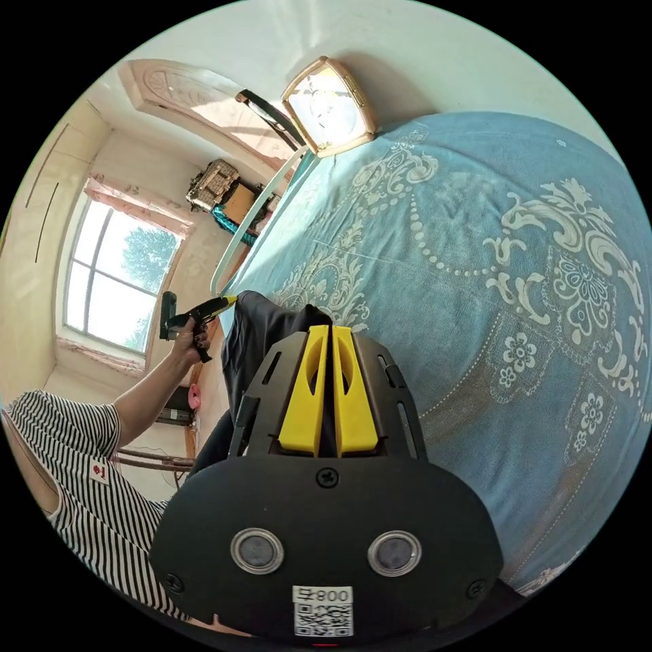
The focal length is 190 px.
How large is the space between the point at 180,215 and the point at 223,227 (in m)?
0.73

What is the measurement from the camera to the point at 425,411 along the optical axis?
7.56 inches

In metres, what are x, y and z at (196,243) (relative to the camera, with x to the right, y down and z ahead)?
(-2.031, -1.362, 2.412)

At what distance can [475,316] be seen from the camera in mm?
182

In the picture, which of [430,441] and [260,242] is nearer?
[430,441]

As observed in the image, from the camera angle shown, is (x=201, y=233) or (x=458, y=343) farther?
(x=201, y=233)

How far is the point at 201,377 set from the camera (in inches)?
128.12

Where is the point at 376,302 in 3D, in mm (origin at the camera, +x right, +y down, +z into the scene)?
(79, -43, 288)

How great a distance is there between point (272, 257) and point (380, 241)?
442mm

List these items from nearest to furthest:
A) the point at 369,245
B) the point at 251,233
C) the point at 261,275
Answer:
the point at 369,245 → the point at 261,275 → the point at 251,233

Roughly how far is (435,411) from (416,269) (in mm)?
194

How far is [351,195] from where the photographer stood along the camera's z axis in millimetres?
428

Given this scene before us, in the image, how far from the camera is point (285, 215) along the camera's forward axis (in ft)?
2.32

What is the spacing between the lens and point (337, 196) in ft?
1.56

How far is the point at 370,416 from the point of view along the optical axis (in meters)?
0.07

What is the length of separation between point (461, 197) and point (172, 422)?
4752 mm

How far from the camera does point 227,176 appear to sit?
1544 millimetres

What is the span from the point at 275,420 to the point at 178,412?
4.45 meters

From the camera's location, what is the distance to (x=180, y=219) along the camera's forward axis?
202.2cm

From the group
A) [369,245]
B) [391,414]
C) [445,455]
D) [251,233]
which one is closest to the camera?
[391,414]

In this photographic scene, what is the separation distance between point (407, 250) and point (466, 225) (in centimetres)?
10.3

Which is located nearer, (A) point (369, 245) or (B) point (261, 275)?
(A) point (369, 245)

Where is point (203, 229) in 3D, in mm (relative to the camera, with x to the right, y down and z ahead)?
(-1901, -1566, 2358)
